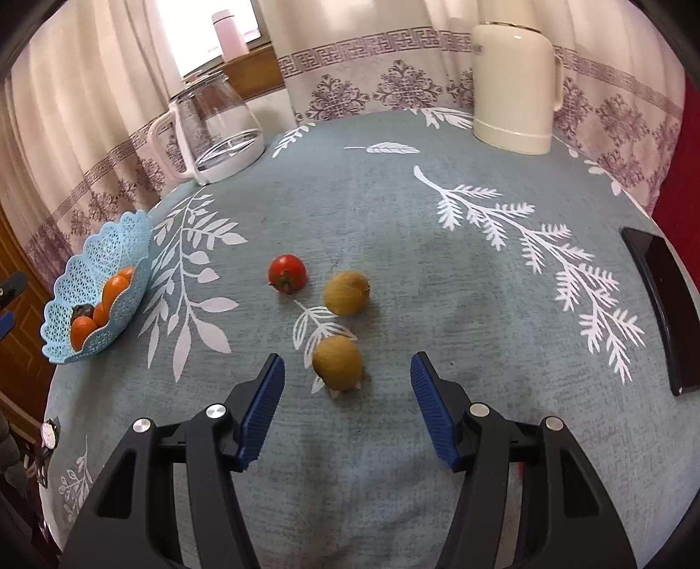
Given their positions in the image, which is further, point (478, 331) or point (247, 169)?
point (247, 169)

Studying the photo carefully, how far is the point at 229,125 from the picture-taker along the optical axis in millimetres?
382

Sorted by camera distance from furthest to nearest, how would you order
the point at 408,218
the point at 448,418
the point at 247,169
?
the point at 247,169 > the point at 408,218 > the point at 448,418

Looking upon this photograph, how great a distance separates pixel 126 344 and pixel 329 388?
0.22 metres

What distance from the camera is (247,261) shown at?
8.89 inches

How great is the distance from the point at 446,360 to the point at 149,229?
0.948 ft

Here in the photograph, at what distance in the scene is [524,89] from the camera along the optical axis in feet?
0.68

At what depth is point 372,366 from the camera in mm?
141

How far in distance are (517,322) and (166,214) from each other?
1.564 feet

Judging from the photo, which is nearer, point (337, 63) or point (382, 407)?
point (382, 407)

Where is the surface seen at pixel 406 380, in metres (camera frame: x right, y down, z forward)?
(0.030, 0.047, 0.131)

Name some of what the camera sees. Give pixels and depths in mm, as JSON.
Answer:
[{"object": "tablecloth", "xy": [438, 307], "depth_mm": 155}, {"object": "blue basket", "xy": [131, 237], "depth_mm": 270}]

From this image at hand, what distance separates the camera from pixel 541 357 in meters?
0.12

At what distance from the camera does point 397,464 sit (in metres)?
0.10

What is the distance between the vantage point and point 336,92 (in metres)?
0.46

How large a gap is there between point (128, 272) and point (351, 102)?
52.3cm

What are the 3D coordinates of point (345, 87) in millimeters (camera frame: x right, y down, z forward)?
(-3, -424, 455)

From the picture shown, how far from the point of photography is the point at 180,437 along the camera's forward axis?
0.06 meters
